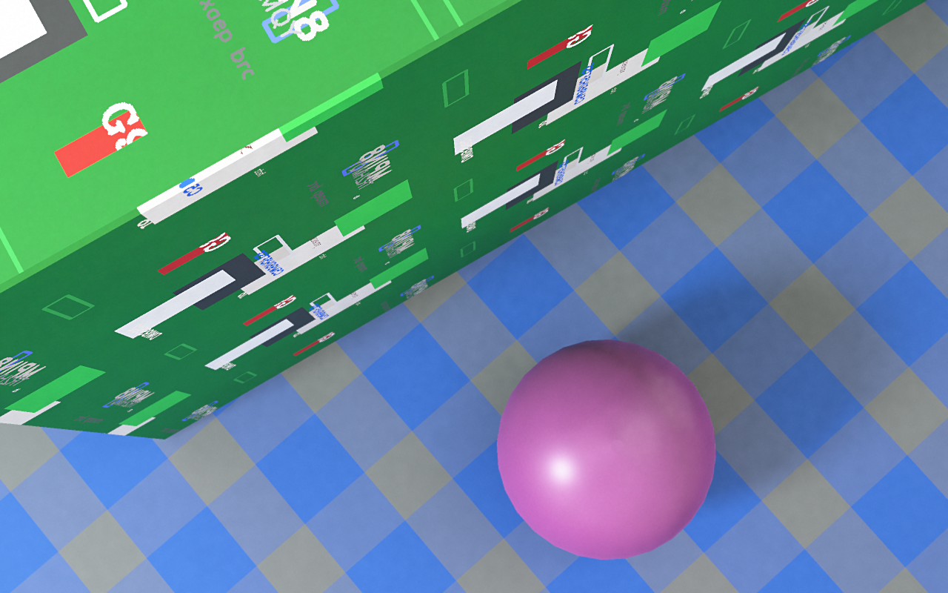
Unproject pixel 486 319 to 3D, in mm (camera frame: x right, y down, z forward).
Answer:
(4, 7, 348)

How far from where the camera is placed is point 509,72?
0.197 m

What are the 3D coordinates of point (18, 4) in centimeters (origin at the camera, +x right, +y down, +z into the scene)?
(-6.4, -4.1, 16.8)

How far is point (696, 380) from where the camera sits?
34.5 cm

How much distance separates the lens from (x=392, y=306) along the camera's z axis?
345 millimetres

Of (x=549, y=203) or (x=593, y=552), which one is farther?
(x=549, y=203)

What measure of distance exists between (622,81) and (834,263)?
0.435 ft

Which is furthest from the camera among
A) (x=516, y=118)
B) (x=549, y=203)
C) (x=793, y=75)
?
(x=793, y=75)

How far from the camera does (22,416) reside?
231 mm

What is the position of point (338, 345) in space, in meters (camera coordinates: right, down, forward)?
(-0.039, 0.014, 0.347)

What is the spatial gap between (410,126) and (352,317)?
13.7 centimetres

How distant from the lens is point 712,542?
1.110 ft

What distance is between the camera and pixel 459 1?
168 millimetres

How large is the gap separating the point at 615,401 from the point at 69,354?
0.435ft

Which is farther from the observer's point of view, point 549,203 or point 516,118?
point 549,203

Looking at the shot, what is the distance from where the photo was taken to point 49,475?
0.343 metres

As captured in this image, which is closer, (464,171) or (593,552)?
(464,171)

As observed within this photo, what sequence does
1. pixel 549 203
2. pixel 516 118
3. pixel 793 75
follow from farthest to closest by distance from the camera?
pixel 793 75, pixel 549 203, pixel 516 118

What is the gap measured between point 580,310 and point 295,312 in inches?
3.91

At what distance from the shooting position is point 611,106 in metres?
0.261

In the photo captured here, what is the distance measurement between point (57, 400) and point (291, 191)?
3.02 inches

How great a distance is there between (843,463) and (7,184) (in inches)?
9.93

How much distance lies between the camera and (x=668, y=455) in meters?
0.289
